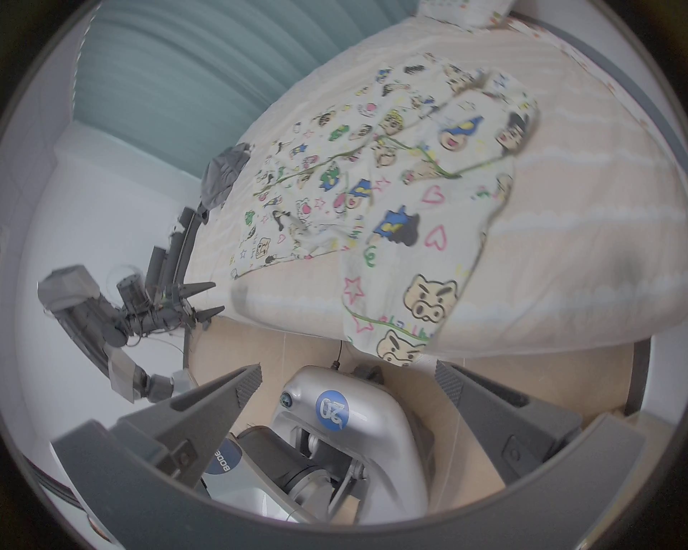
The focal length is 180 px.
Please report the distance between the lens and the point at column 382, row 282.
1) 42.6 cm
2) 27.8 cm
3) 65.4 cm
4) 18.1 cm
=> 4)
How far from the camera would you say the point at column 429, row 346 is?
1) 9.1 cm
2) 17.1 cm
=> 2)
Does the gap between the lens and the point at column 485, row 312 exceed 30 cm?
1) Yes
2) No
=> 2)
